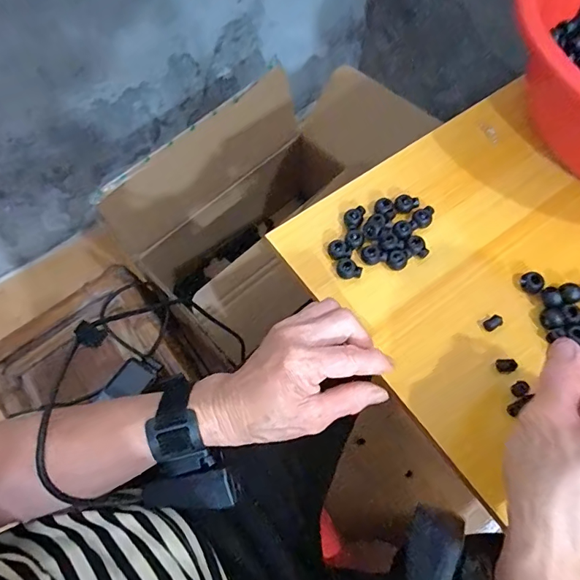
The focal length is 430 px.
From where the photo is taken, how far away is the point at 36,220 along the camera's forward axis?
919mm

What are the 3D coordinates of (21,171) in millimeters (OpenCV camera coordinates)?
(-520, -230, 832)

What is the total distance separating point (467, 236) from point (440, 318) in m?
0.088

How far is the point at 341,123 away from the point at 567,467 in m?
0.745

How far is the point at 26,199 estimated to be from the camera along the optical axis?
87.6 cm

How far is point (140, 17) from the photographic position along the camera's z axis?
28.93 inches

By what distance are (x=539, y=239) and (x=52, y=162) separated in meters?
0.869

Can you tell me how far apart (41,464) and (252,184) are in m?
0.656

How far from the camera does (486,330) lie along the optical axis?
1.147 feet

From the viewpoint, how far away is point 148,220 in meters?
0.733

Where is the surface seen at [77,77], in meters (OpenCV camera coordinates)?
(-0.378, -0.376, 0.760)

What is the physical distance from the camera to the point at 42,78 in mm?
730

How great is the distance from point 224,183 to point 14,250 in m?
0.508

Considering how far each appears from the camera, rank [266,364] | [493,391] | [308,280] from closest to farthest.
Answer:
[266,364] < [493,391] < [308,280]

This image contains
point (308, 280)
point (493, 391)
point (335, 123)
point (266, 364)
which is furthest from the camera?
point (335, 123)

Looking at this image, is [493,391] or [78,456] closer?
[78,456]

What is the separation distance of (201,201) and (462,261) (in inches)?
21.10

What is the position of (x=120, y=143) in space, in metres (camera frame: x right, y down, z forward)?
(-0.357, -0.309, 0.905)

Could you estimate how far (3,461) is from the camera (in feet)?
0.951

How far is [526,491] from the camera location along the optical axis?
22.1 centimetres

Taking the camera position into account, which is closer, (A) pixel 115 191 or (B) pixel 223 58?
(A) pixel 115 191

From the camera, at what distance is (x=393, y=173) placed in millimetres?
421

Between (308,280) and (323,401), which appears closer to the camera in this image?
(323,401)
